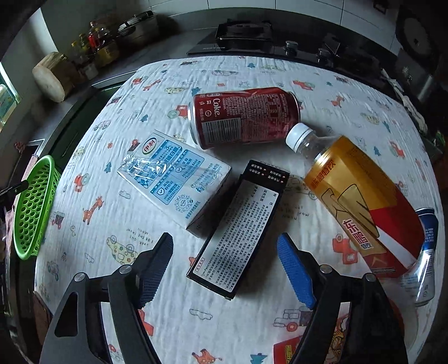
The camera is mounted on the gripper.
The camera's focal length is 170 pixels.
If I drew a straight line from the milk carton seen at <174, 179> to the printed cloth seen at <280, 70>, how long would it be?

About 12.8 in.

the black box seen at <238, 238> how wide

About 1.5 in.

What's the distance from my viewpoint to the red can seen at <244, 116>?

About 5.9 in.

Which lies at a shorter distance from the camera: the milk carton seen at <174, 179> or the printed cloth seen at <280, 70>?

The milk carton.

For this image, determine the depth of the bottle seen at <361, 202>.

About 4.0 in.

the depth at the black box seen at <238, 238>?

About 5.5 in.

